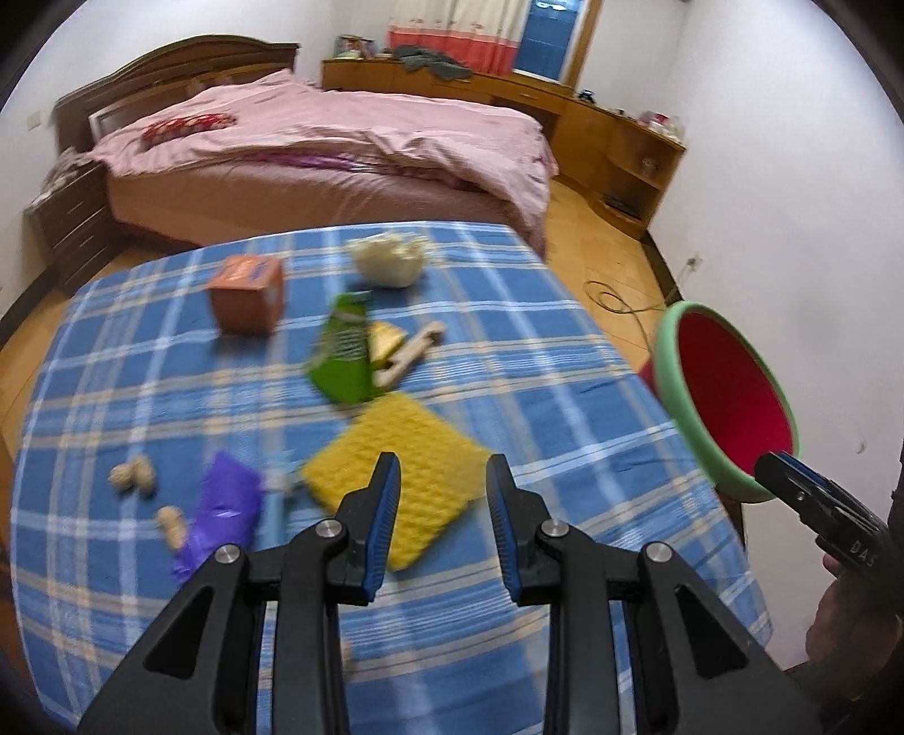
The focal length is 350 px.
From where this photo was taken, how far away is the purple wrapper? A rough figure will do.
133 mm
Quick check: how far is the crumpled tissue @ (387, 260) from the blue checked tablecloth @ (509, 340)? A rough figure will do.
116 mm
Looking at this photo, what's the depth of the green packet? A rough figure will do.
200 mm
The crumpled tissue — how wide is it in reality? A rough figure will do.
65 mm
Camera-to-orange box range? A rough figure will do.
204 mm
